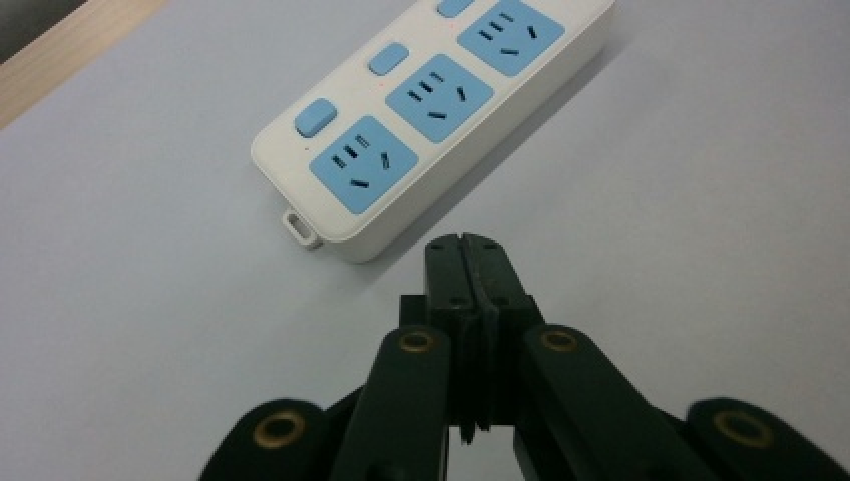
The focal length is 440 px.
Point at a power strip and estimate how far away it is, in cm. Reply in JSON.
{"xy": [397, 125], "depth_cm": 17.9}
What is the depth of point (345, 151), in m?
0.179
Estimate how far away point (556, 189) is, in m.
0.191
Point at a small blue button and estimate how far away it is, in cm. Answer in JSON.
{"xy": [317, 115], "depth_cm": 18.5}
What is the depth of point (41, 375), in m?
0.199
